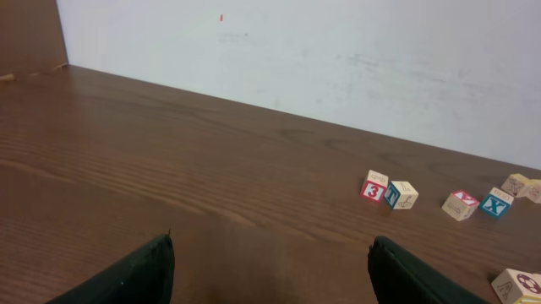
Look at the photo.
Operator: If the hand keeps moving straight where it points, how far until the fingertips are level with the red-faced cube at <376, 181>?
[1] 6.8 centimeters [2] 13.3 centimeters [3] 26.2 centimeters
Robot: 3
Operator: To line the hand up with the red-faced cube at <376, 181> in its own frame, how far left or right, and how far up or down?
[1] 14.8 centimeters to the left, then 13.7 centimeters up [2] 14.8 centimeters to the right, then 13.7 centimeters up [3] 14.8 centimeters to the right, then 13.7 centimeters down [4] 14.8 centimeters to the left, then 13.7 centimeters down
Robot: 3
